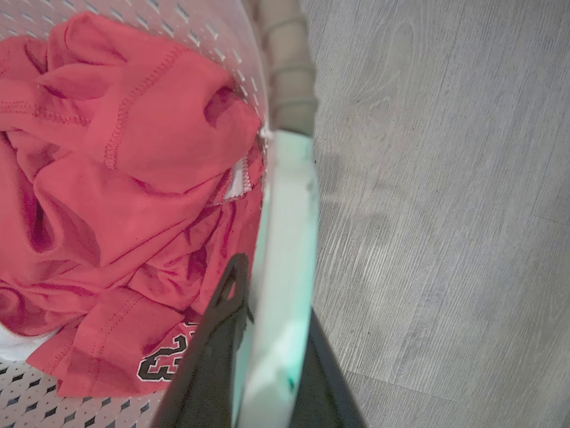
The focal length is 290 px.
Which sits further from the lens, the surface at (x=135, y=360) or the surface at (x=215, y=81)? the surface at (x=135, y=360)
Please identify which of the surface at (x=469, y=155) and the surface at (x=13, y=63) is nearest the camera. the surface at (x=13, y=63)
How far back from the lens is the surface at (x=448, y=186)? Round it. 48 centimeters
